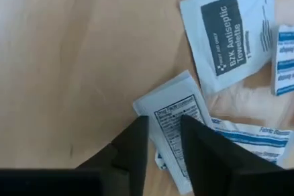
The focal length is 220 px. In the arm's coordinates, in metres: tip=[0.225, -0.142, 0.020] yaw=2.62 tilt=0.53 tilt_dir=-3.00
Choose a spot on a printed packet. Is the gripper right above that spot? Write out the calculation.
Printed packet: at (172, 119)
Spot straight below the gripper: (165, 126)
Error right in the image ≈ 0.004 m
Error up in the image ≈ 0.003 m
Image right, in the arm's axes = (cos(yaw), sin(yaw)) = (cos(2.62), sin(2.62)) = (-0.867, 0.498)
Image up, in the arm's axes = (-sin(yaw), cos(yaw)) = (-0.498, -0.867)
Move = error right · image right + error up · image up = 0.004 · (-0.867, 0.498) + 0.003 · (-0.498, -0.867) = (-0.005, -0.001) m
Target = tip + move = (0.225, -0.142) + (-0.005, -0.001) = (0.220, -0.143) m
Distance to move = √((-0.005)² + (-0.001)²) = 0.005 m
Lined up (within 0.02 m)? 0.005 < 0.02, so yes
